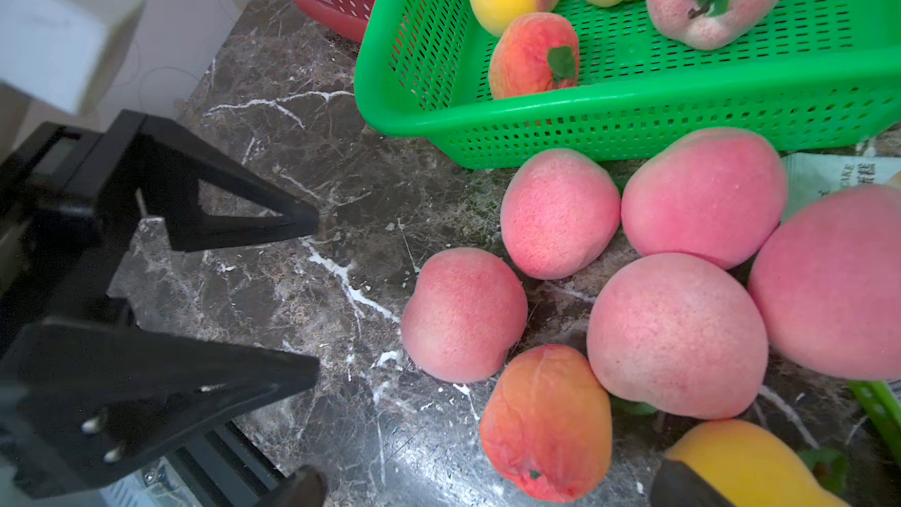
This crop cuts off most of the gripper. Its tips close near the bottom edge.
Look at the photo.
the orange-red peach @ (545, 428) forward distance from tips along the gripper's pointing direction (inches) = 2.2
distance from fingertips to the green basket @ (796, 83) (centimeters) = 18.9
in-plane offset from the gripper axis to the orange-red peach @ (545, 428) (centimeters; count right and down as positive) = [2.5, 4.2]
